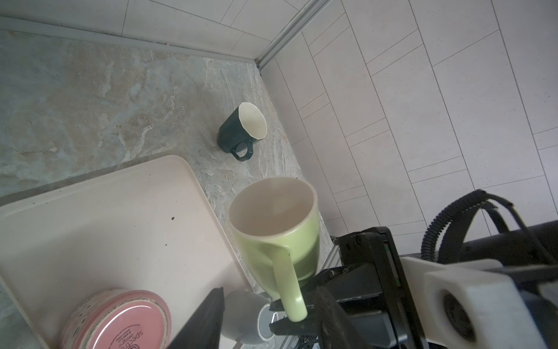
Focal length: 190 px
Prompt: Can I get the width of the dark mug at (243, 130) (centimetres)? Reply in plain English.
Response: The estimated width of the dark mug at (243, 130) is 8.2 centimetres.

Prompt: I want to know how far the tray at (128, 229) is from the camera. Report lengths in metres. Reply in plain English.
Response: In this image, the depth of the tray at (128, 229) is roughly 0.317 metres.

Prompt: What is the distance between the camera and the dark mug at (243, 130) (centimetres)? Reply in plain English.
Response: From the lens, the dark mug at (243, 130) is about 41.4 centimetres away.

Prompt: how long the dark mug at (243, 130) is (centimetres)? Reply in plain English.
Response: Judging from the image, the dark mug at (243, 130) is about 12.1 centimetres long.

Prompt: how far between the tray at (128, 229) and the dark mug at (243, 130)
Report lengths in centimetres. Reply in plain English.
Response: The segment joining the tray at (128, 229) and the dark mug at (243, 130) has a length of 26.5 centimetres.

